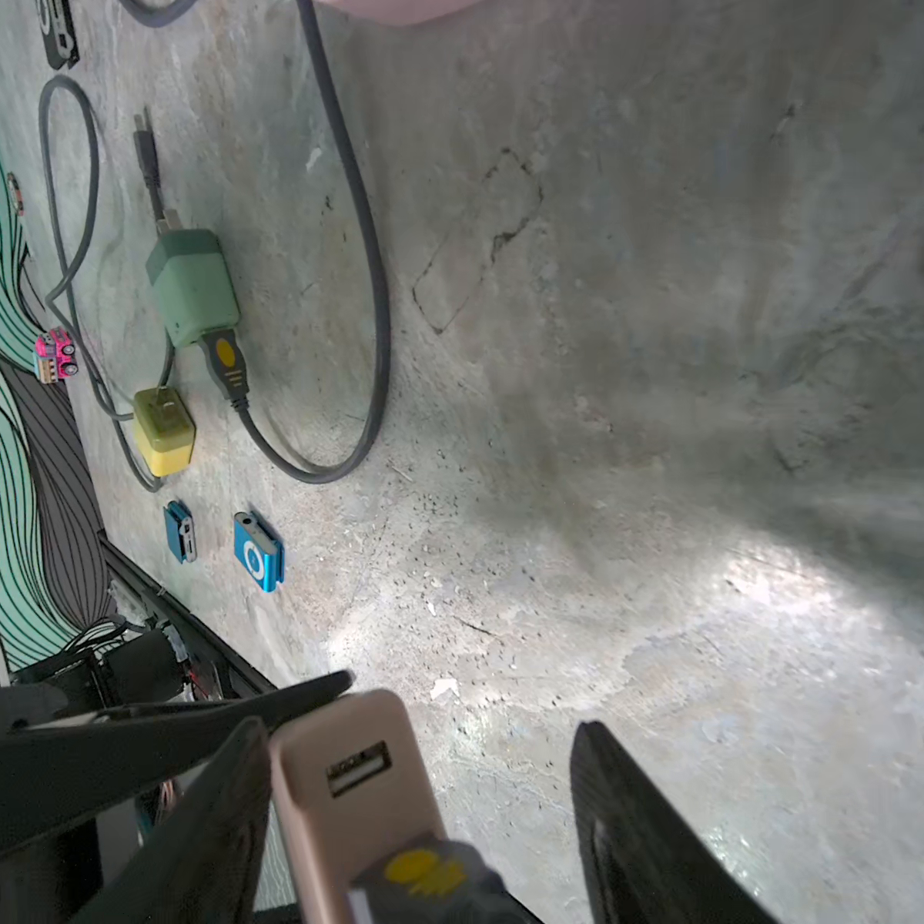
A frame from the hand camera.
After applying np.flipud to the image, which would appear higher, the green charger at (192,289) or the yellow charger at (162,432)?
the yellow charger
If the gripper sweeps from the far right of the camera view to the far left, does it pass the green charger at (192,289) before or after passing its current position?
after
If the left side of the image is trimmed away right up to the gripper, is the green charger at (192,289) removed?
yes
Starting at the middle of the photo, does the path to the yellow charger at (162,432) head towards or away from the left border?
towards
